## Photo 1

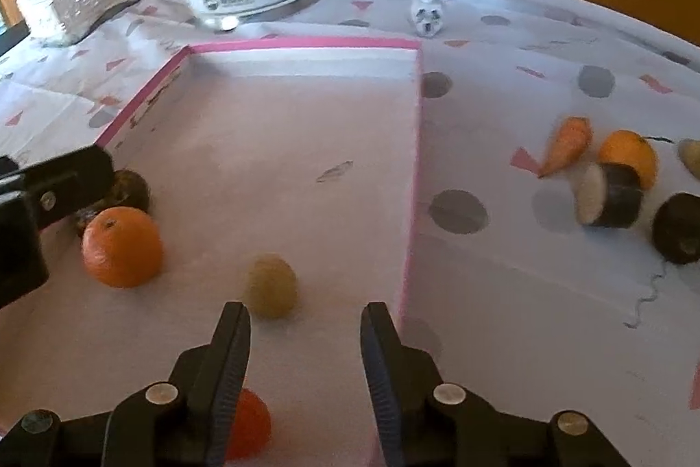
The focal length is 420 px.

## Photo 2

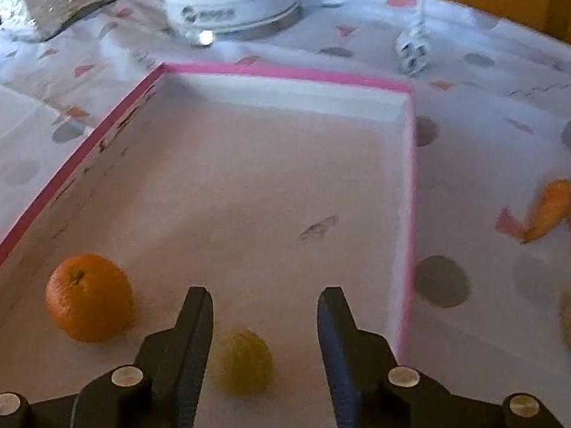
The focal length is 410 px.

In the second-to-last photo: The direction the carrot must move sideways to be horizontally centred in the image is left.
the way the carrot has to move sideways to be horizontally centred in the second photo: left.
